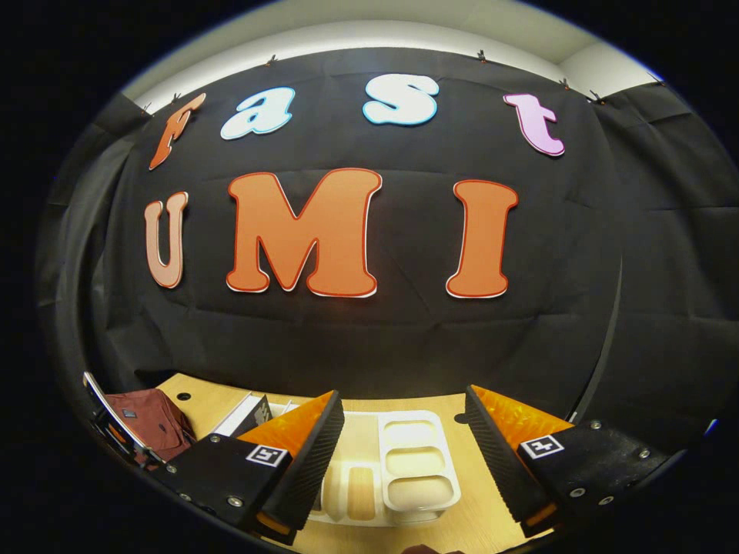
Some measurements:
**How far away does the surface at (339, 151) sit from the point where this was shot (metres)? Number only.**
0.523

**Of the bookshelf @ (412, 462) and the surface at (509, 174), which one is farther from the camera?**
surface at (509, 174)

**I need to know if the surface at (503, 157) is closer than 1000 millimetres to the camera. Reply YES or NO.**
YES

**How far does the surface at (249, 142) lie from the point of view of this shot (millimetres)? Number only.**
531

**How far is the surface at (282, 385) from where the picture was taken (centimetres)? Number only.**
66.1

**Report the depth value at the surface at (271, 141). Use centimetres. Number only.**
53.0

